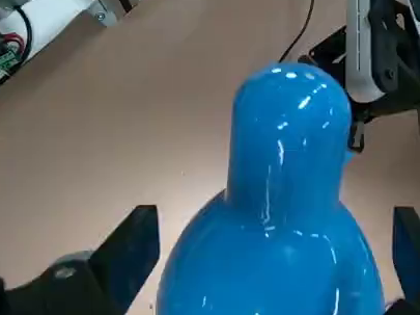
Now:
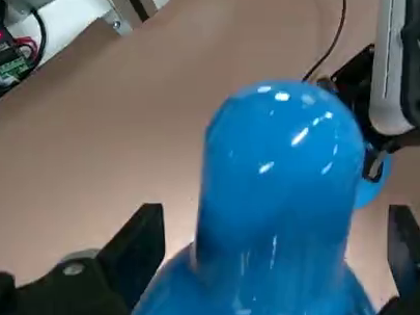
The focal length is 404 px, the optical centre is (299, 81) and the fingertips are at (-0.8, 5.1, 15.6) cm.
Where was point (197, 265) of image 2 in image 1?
[231, 201]
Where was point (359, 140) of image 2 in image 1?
[347, 104]
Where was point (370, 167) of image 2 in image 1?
[353, 138]
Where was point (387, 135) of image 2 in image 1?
[362, 103]
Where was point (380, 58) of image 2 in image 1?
[351, 38]
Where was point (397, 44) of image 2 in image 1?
[365, 25]
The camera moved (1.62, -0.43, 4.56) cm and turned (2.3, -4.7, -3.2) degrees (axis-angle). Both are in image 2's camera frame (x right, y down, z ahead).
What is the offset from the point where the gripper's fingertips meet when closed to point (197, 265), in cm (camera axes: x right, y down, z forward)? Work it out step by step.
In image 1: (231, 201)
Lens distortion: small
Without the rotation = (231, 201) rotated by (-2.3, 4.7, 3.2) degrees = (257, 214)
Shift in x = 257 - 197 = 60 px
Pixels from centre = 257 - 299 = -42 px
Depth = (focal length · move right - pixels from centre · move ahead) / shift = (404 · 1.62 - (-42) · 4.56) / 60 = (654.48 - (-191.52)) / 60 = 846 / 60 = 14.1 cm
Right of the camera = (x - centre x) · depth / focal length = (197 - 299) · 14.1 / 404 = -3.6 cm
Down from the camera = (y - centre y) · depth / focal length = (265 - 81) · 14.1 / 404 = 6.4 cm
Offset = (right, down, depth) - fingertips = (-3.6, 6.4, 14.1) - (-0.8, 5.1, 15.6) = (-2.8, 1.3, -1.5) cm
Would closing now pinch that exact spot? maybe
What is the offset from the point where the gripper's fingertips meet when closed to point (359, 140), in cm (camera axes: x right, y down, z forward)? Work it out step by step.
In image 1: (347, 104)
Lens distortion: small
Without the rotation = (347, 104) rotated by (-2.3, 4.7, 3.2) degrees = (379, 124)
Shift in x = 379 - 359 = 20 px
Pixels from centre = 379 - 299 = 80 px
Depth = (focal length · move right - pixels from centre · move ahead) / shift = (404 · 1.62 - 80 · 4.56) / 20 = (654.48 - 364.8) / 20 = 289.68 / 20 = 14.5 cm
Right of the camera = (x - centre x) · depth / focal length = (359 - 299) · 14.5 / 404 = 2.2 cm
Down from the camera = (y - centre y) · depth / focal length = (140 - 81) · 14.5 / 404 = 2.1 cm
Offset = (right, down, depth) - fingertips = (2.2, 2.1, 14.5) - (-0.8, 5.1, 15.6) = (3.0, -3.0, -1.1) cm
Would closing now pinch that exact spot? no
